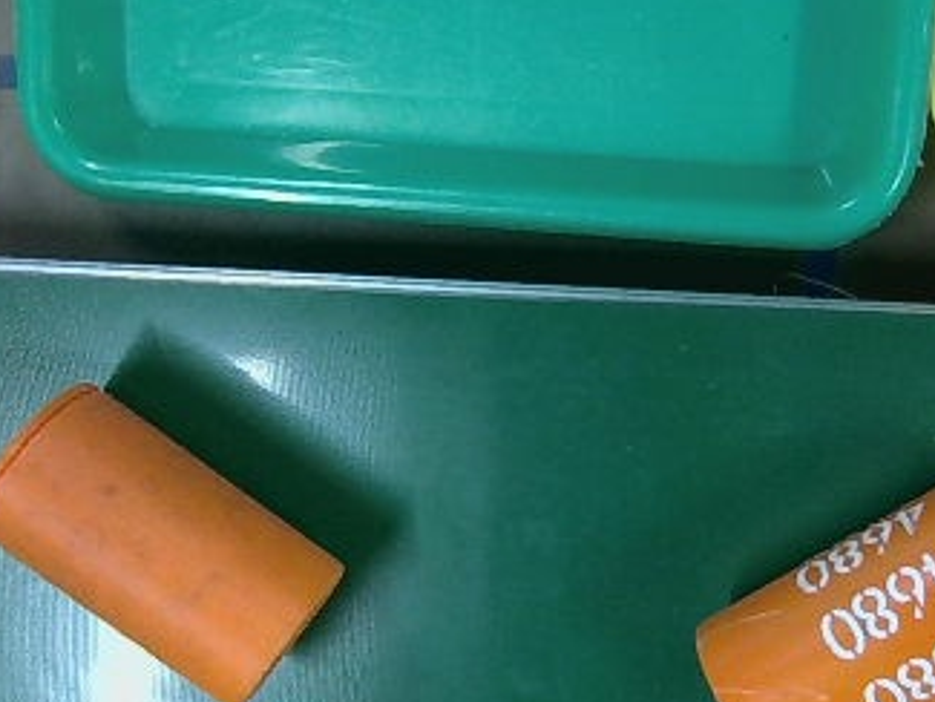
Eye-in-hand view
A grasp on the orange cylinder located at 96,502 requires a jaw opening of about 0.045m.
The estimate for the length of the orange cylinder located at 96,502 is 0.083m.
The distance from the camera to the orange cylinder located at 96,502 comes out to 0.328m.
